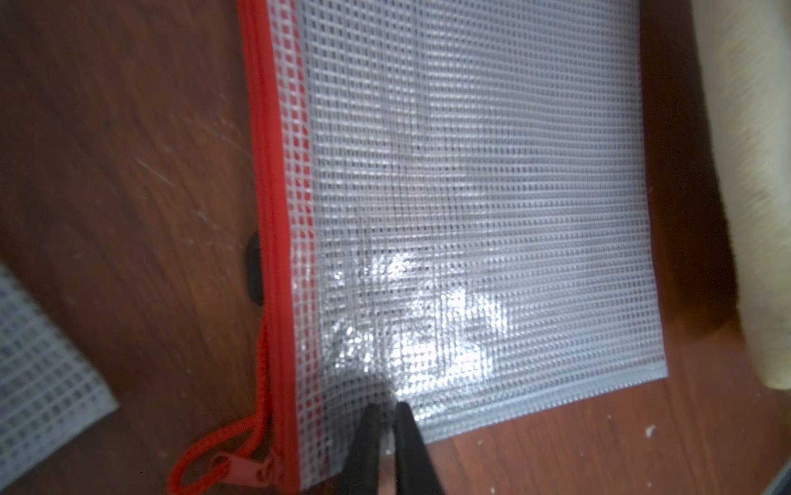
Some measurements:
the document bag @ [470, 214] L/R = right
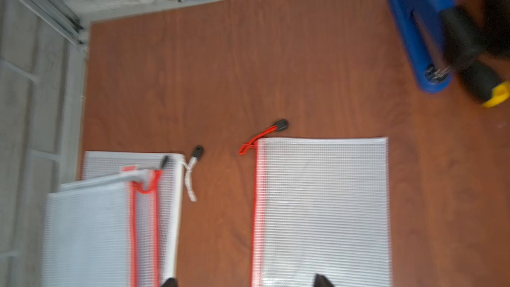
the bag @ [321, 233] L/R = right
